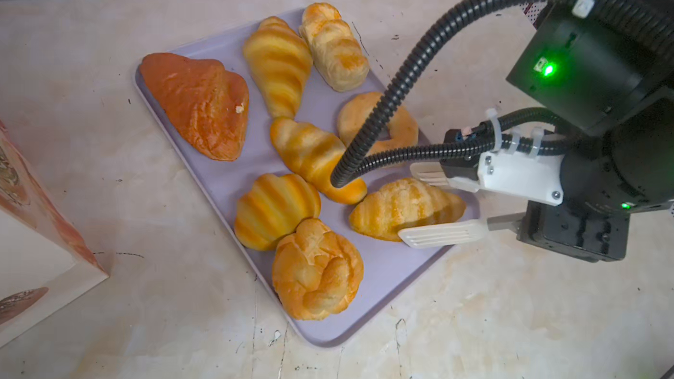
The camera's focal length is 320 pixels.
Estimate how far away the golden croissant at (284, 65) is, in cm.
38.7
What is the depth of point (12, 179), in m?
0.208
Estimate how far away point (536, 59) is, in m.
0.166
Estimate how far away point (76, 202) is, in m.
0.314
